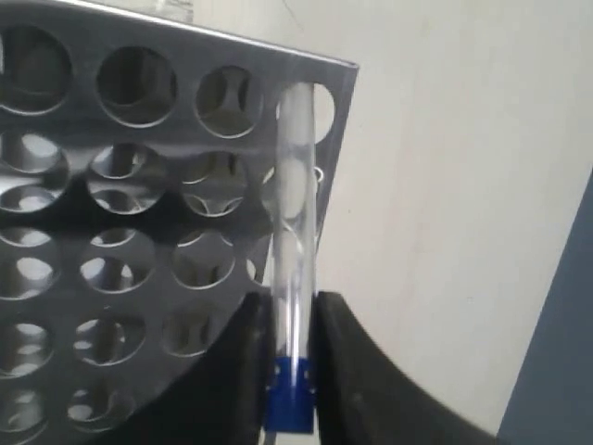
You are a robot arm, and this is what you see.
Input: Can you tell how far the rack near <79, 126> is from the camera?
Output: 12.1 cm.
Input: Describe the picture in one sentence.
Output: A dark gripper holds a clear tube with a blue end beside a grey metal rack full of round holes, on a pale surface.
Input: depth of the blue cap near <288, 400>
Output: 9.5 cm.
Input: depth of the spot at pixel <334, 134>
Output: 15.7 cm.
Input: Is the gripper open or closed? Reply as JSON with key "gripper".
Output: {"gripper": "closed"}
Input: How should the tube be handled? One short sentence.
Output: Grip it gently and keep it aligned with the hole to avoid cracking it.
